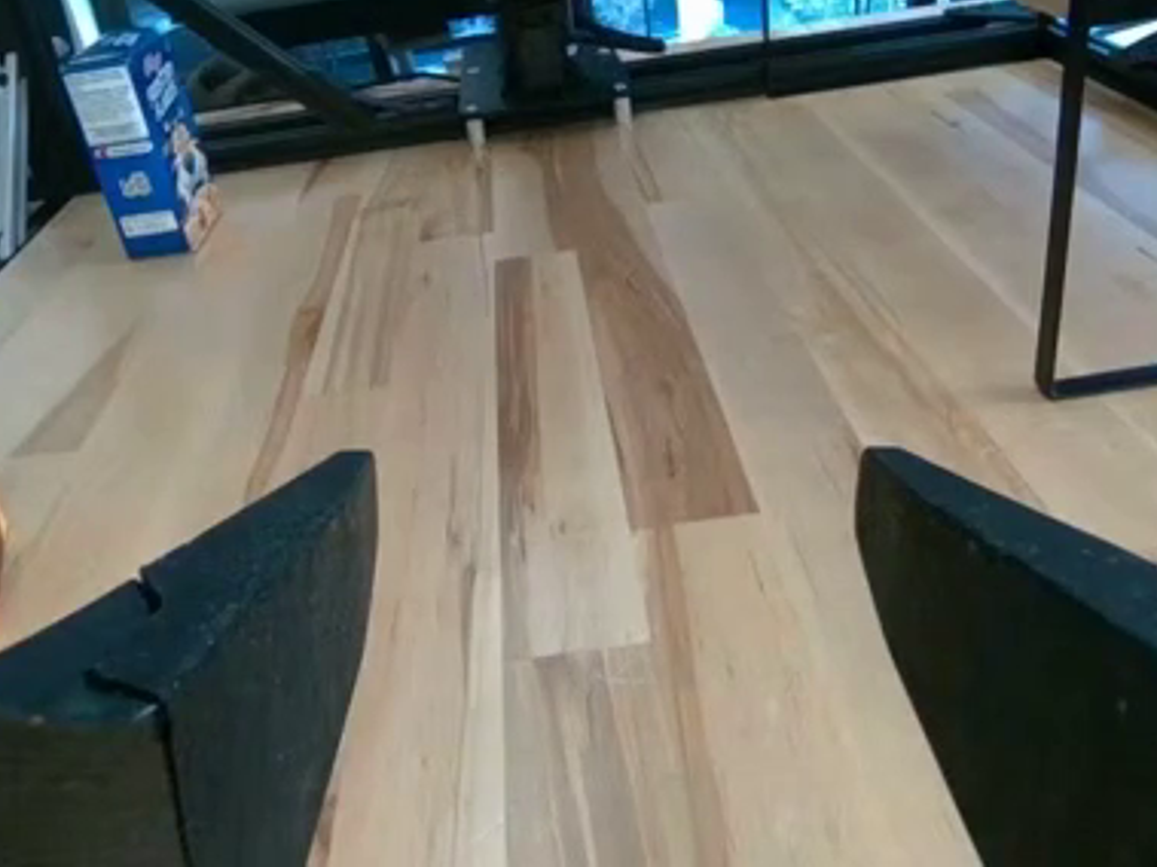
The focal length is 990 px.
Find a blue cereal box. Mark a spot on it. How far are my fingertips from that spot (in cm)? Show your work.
Where the fingertips would meet: pixel (634, 488), depth: about 10.9 cm
Blue cereal box: pixel (126, 90), depth: about 55.4 cm
Ahead = object depth - fingertip depth = 55.4 - 10.9 = 44.5 cm
Right of the fingertips: about -24.2 cm
Down from the fingertips: about -14.7 cm
Straight-line distance = sqrt(ahead^2 + right^2 + down^2) = sqrt(44.5^2 + (-24.2)^2 + (-14.7)^2) = 52.7 cm
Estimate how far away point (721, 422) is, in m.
0.381
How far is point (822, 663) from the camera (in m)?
0.275
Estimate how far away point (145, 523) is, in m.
0.374
